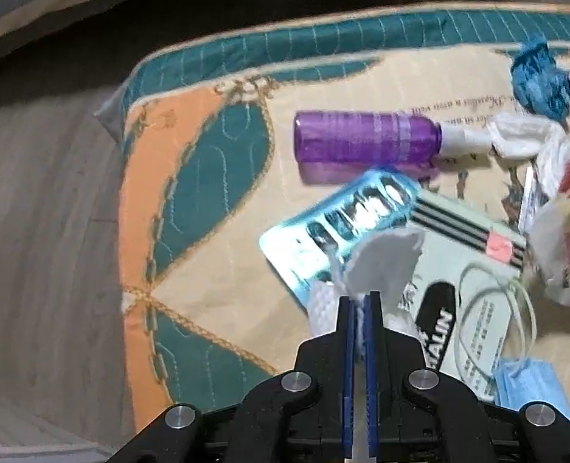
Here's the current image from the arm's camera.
[INFO] the spot at (465,255) camera range (centimetres): 17.5
[INFO] the spot at (527,104) depth (centimetres): 23.0
[INFO] the spot at (292,308) depth (centimetres): 20.0
[INFO] closer: the spot at (156,50) or the spot at (320,190): spot at (320,190)
